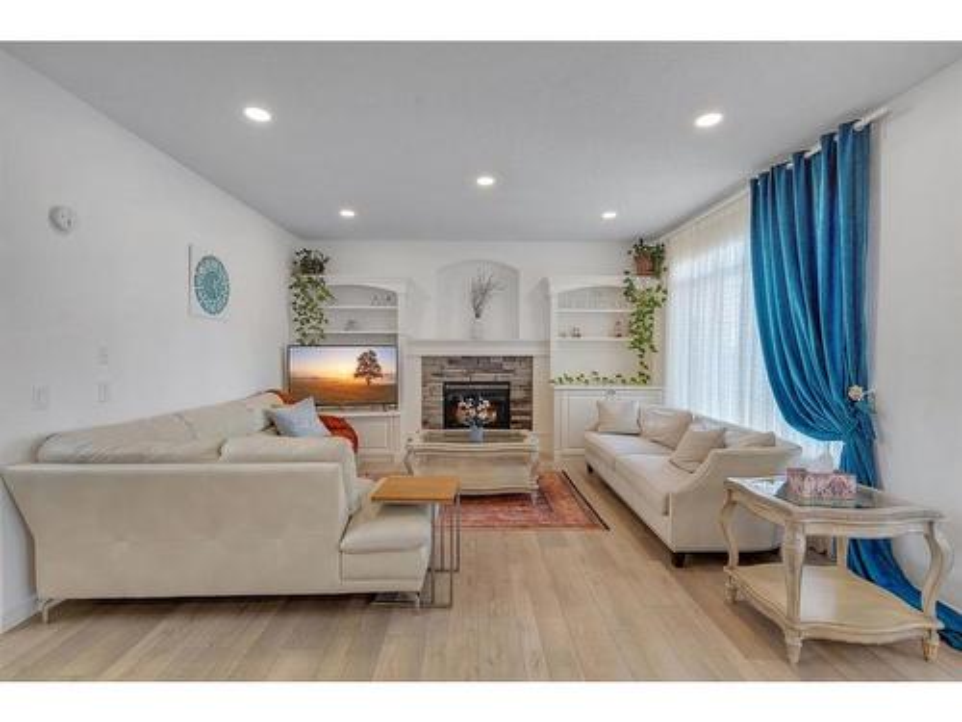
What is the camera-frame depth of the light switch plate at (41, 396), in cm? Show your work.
Edges: (40, 384), (40, 410)
Actual size parallel to the image plane ~ 13.5 cm
Size in pixels = 410 - 384 = 26 px
Focal length ~ 500 px
Distance from the camera = focal length * actual size / size in pixels = 500 * 13.5 / 26 = 259.6 cm
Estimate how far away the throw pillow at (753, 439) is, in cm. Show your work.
Edges: (725, 440), (776, 438)
Actual size parallel to the image plane ~ 34.8 cm
Size in pixels = sqrt((776 - 725)**2 + (440 - 438)**2) = 51 px
Distance from the camera = focal length * actual size / size in pixels = 500 * 34.8 / 51 = 341.2 cm
